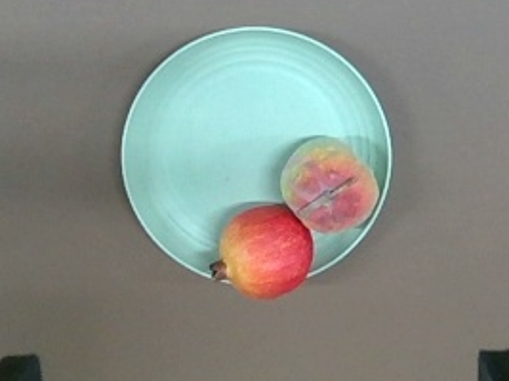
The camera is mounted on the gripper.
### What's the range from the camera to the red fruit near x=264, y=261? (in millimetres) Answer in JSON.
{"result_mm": 597}

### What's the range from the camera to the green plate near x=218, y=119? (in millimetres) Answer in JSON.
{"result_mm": 625}

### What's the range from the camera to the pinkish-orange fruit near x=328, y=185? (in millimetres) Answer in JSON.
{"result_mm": 586}

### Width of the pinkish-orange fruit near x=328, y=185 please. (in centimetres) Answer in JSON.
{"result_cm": 7.9}

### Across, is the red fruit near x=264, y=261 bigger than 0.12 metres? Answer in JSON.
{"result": false}

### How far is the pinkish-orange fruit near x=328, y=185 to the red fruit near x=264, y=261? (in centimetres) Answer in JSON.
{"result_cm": 8.2}

